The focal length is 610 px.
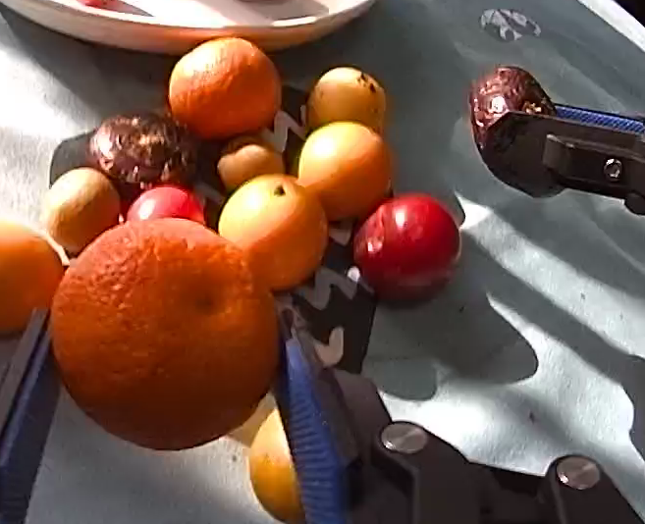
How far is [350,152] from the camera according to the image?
220 mm

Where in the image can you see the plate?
[321, 6]

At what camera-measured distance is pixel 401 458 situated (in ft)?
0.275

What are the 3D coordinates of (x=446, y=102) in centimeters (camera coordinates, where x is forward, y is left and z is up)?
(31.4, -6.9, 8.2)

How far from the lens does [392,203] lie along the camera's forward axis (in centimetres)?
21.6

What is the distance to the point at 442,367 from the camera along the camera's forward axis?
22.1 centimetres

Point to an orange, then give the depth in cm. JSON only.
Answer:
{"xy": [164, 330], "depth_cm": 9.7}

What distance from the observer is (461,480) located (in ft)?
0.261

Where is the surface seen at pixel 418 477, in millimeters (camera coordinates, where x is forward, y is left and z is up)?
(80, -15, -30)

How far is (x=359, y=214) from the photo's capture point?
23.0 centimetres

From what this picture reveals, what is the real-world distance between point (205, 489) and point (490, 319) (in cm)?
13.2

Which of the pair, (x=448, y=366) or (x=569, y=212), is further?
(x=569, y=212)

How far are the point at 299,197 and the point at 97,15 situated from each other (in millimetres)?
114

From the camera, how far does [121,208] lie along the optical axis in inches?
7.97

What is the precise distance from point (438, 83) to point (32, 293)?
9.64 inches

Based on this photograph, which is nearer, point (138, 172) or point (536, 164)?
point (536, 164)

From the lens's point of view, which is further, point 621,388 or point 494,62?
point 494,62

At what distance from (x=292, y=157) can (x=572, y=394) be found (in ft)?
0.515

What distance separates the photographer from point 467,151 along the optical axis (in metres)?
0.295
